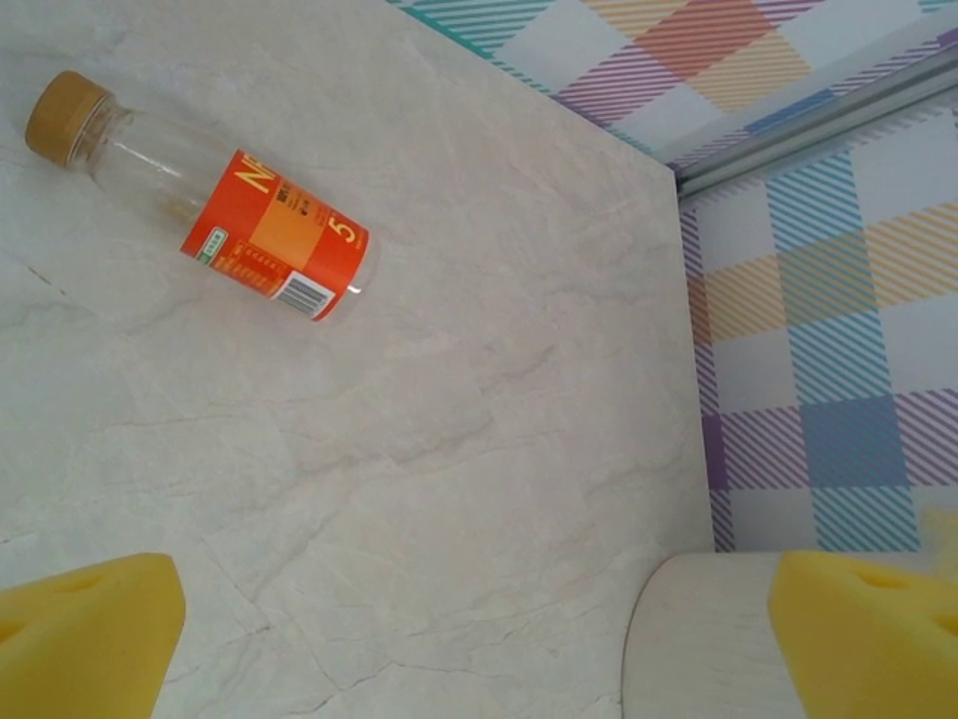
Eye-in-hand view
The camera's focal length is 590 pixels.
1. Which direction, left or right, do you sweep the tan cap near (71, 96) to get it closer to the gripper, as the camera sees it?
A: right
B: left
A
2. Turn this photo upside down. Is the gripper then to the left or right of the tan cap near (71, 96)?
A: right
B: left
B
